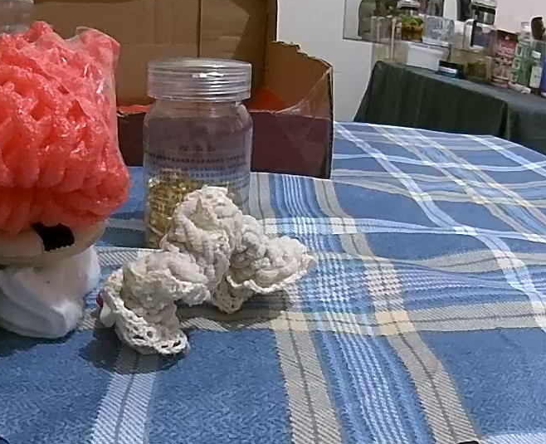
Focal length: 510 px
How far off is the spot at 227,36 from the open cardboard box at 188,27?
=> about 1.6 inches
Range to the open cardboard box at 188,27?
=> about 19.9 inches
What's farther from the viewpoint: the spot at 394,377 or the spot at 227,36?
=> the spot at 227,36
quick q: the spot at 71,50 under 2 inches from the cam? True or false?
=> false
